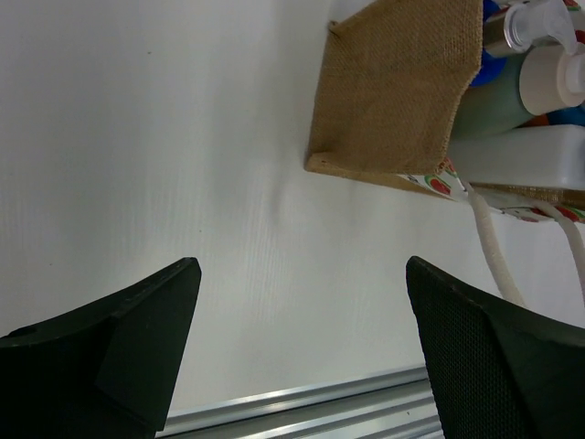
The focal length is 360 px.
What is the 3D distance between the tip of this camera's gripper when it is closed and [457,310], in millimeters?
67

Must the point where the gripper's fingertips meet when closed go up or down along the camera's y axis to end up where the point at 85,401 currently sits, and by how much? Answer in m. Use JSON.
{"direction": "down", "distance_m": 0.019}

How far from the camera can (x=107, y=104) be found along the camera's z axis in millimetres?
261

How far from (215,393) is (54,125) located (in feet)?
0.859

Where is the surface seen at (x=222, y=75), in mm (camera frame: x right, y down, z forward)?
(-62, -120, 294)

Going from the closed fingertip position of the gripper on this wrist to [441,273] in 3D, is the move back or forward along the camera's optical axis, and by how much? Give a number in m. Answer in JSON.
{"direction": "back", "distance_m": 0.027}

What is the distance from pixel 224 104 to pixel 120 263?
15.4 centimetres

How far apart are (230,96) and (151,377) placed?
246mm

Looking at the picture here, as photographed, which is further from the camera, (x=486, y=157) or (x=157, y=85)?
(x=486, y=157)

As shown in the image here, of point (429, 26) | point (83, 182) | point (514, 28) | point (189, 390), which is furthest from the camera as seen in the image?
point (189, 390)

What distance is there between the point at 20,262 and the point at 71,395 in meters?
0.239

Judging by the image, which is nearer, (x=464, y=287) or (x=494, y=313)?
(x=494, y=313)

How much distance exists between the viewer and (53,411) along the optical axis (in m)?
0.067

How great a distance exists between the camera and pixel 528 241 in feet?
1.686

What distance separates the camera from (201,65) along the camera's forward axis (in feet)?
0.938

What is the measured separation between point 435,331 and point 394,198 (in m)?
0.289

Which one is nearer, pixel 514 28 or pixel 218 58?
pixel 514 28

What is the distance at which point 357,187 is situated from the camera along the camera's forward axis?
0.370 m

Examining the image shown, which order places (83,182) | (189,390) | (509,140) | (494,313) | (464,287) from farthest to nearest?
(189,390) > (509,140) > (83,182) > (464,287) > (494,313)

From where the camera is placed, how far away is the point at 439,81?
0.230 metres

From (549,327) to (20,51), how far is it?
31.8 cm

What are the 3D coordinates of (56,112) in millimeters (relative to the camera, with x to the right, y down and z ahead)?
(-170, -75, 249)

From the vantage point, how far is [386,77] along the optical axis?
0.280 meters

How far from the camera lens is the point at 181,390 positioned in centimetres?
31.8

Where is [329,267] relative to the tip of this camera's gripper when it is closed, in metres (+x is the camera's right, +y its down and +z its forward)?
(0.032, 0.030, 0.219)

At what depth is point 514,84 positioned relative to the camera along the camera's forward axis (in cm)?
24.6

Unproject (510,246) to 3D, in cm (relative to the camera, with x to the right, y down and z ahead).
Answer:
(29.9, 3.7, 49.6)
